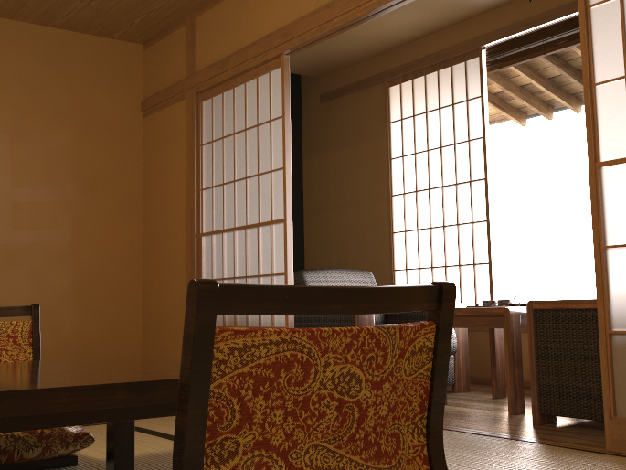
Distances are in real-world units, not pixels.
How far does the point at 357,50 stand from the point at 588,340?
359 cm

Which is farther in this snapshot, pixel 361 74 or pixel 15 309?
pixel 361 74

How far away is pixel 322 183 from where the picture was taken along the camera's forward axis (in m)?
6.96

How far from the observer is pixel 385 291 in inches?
47.9

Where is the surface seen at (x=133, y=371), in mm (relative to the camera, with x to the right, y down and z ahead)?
(-452, 344, 2043)

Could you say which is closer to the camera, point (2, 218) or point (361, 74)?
point (2, 218)

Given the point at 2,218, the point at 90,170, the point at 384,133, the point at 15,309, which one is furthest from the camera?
the point at 384,133

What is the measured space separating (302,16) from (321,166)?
2676 millimetres

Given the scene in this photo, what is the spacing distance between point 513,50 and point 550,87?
4.69 ft

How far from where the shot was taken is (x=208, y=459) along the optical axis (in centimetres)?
108

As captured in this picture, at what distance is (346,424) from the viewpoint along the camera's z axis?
120 centimetres

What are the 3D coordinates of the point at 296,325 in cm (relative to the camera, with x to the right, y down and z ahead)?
(-10, 54, 490)

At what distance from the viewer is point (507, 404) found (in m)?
4.24

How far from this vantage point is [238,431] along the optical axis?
1104 millimetres

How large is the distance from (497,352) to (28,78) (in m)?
3.55

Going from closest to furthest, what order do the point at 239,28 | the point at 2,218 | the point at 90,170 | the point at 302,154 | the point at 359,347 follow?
the point at 359,347 → the point at 239,28 → the point at 2,218 → the point at 90,170 → the point at 302,154

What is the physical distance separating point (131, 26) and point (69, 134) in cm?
87

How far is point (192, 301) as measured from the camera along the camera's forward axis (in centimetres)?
105

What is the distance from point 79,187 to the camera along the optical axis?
18.4ft

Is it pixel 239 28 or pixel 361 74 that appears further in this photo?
pixel 361 74

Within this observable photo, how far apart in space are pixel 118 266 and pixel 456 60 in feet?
9.25

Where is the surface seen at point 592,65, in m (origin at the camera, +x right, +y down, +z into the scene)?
(1.02, -0.62, 2.96)

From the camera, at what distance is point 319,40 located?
4.32 meters
